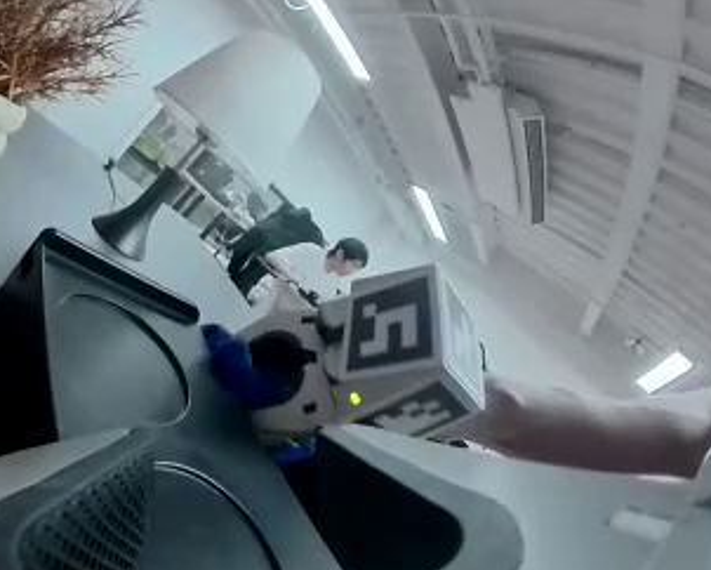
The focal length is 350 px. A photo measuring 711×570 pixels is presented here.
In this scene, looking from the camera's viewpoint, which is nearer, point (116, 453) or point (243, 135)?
point (116, 453)

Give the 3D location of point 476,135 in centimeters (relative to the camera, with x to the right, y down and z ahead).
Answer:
(105.0, -118.8, 291.3)

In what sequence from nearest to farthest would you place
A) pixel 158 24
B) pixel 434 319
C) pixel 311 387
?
pixel 434 319 < pixel 311 387 < pixel 158 24

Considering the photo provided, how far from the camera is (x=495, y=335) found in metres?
4.489

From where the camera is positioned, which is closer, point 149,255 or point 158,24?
point 149,255

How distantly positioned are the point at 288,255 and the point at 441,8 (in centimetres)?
184.9

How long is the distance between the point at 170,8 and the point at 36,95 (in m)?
3.399

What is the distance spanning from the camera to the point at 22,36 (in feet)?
0.584

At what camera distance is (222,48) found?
374 mm

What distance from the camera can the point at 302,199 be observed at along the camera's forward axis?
3974mm

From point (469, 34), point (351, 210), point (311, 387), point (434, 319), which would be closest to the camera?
point (434, 319)

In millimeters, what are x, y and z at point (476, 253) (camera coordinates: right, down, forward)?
(1581, -391, 4833)

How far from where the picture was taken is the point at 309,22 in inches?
112.25

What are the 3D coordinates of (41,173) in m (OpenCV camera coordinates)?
(-0.424, -0.154, 0.345)

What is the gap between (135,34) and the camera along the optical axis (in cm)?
231.1

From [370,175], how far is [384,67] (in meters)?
1.464

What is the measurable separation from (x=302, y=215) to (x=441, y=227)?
252.2 centimetres

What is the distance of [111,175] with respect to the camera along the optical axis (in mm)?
646

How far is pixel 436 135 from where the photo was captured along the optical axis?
349.9 cm

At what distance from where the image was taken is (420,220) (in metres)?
4.859

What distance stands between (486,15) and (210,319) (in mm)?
2557

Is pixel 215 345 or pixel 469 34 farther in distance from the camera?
pixel 469 34

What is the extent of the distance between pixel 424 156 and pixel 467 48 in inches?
71.23
